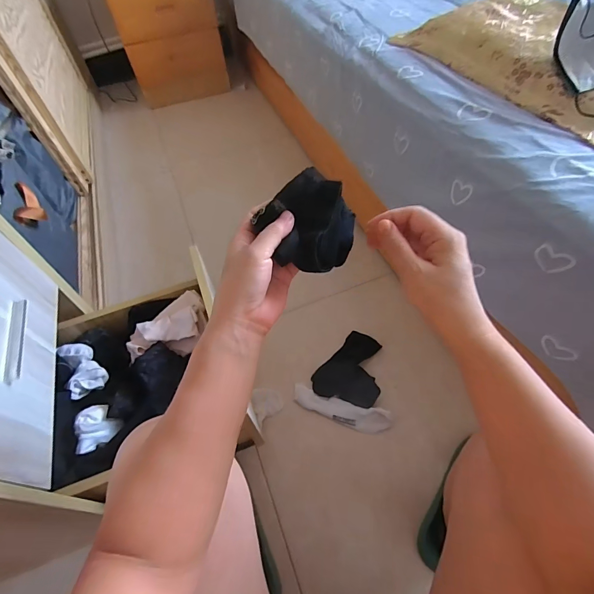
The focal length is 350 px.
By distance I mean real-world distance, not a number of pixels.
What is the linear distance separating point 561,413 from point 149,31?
72.73 inches

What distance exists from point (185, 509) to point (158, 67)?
5.990ft

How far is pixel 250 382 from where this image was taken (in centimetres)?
32.3

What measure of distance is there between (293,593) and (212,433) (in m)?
0.514

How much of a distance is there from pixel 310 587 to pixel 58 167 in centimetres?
124.7

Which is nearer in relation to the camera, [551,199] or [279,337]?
[551,199]

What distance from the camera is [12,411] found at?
1.420 feet

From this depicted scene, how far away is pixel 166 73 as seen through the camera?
158.8cm

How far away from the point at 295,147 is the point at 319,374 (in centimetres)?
98.6

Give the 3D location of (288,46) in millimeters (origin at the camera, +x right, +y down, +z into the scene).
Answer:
(-29, -803, 1122)

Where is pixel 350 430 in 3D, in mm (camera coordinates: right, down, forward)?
(118, 294, 770)

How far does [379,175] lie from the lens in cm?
83.6

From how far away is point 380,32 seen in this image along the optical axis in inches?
32.84

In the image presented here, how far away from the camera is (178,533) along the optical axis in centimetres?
26.8

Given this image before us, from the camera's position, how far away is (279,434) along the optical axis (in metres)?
0.765

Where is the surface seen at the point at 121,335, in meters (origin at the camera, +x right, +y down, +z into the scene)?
(-0.372, 0.082, 0.744)

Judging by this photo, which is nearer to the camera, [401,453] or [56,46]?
[401,453]

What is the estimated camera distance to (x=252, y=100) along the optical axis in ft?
5.430

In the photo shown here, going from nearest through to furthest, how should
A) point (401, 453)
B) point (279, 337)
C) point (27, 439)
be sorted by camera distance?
1. point (27, 439)
2. point (401, 453)
3. point (279, 337)

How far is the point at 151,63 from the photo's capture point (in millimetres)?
1532

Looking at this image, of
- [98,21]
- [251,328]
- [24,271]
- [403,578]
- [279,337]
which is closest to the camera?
[251,328]

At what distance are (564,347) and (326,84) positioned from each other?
84.2 cm

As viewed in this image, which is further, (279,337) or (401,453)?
(279,337)
